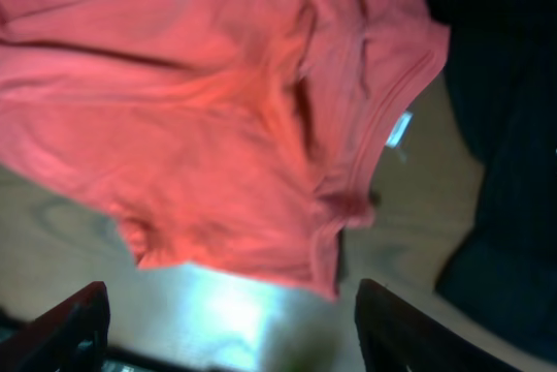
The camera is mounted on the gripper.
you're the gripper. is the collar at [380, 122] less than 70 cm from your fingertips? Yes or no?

yes

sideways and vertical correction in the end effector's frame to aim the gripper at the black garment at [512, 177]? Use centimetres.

right: 25.3 cm / down: 4.7 cm

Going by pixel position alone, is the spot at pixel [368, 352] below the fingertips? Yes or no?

yes

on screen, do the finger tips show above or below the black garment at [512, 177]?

below

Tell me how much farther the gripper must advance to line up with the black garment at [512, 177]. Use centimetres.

20.5 cm

